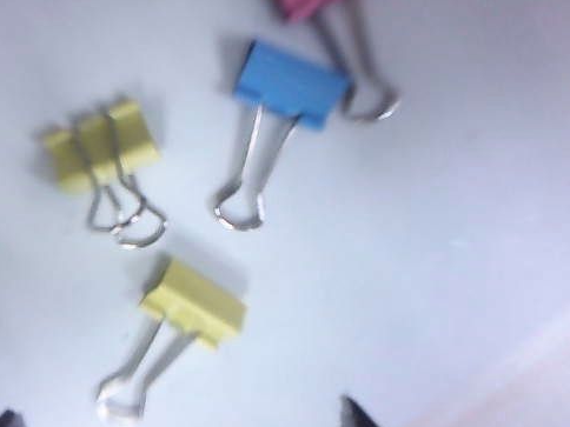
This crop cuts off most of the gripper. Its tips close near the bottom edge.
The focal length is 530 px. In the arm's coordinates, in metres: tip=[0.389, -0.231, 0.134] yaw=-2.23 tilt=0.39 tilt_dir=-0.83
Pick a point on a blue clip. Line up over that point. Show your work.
Blue clip: at (295, 87)
Spot straight below the gripper: (185, 319)
Gap right in the picture ≈ 0.026 m
Gap up in the picture ≈ 0.063 m
Picture right, in the arm's axes = (cos(yaw), sin(yaw)) = (cos(-2.23), sin(-2.23)) = (-0.612, -0.790)
Picture up, in the arm's axes = (-sin(yaw), cos(yaw)) = (0.790, -0.612)
Move = gap right · picture right + gap up · picture up = 0.026 · (-0.612, -0.790) + 0.063 · (0.790, -0.612) = (0.034, -0.059) m
Target = tip + move = (0.389, -0.231) + (0.034, -0.059) = (0.423, -0.290) m
Distance to move = √(0.034² + (-0.059)²) = 0.068 m
Lined up before the move (within 0.02 m)? 0.068 ≥ 0.02, so no
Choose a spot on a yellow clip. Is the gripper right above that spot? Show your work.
Yellow clip: at (205, 315)
Spot straight below the gripper: (185, 319)
Gap right in the picture ≈ 0.006 m
Gap up in the picture ≈ 0.001 m
Picture right, in the arm's axes = (cos(yaw), sin(yaw)) = (cos(-2.23), sin(-2.23)) = (-0.612, -0.790)
Picture up, in the arm's axes = (-sin(yaw), cos(yaw)) = (0.790, -0.612)
Move = gap right · picture right + gap up · picture up = 0.006 · (-0.612, -0.790) + 0.001 · (0.790, -0.612) = (-0.003, -0.005) m
Target = tip + move = (0.389, -0.231) + (-0.003, -0.005) = (0.386, -0.236) m
Distance to move = √((-0.003)² + (-0.005)²) = 0.006 m
Lined up (within 0.02 m)? 0.006 < 0.02, so yes
